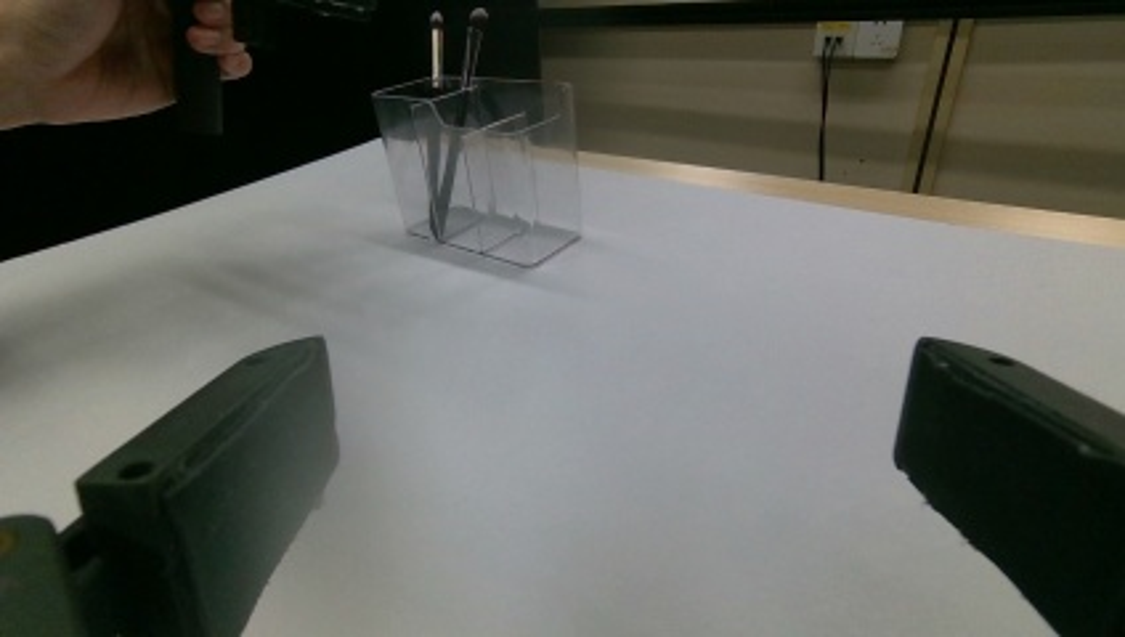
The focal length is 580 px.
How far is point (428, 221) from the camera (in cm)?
40.1
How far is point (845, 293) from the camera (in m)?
0.304
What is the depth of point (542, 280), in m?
0.349
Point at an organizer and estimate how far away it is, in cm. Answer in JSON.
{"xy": [478, 139], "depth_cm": 33.1}
